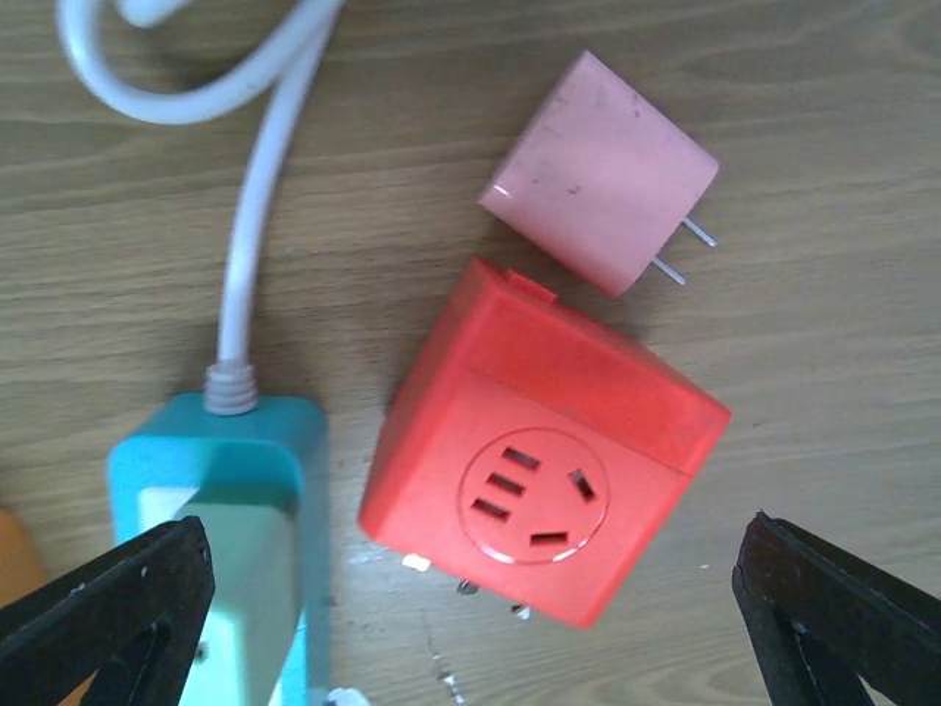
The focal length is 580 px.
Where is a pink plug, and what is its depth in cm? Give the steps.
Location: (603, 169)
Endpoints: (529, 124), (676, 231)
Apparent size = √((676 − 529)² + (231 − 124)²) = 182 px
True size ≈ 4.3 cm
Depth = focal length × true size / apparent size = 580 × 4.3 / 182 = 13.7 cm
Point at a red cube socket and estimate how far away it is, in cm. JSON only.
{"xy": [544, 471], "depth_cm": 11.6}
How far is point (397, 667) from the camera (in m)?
0.199
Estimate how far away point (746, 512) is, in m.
0.190
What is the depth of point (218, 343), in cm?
15.7
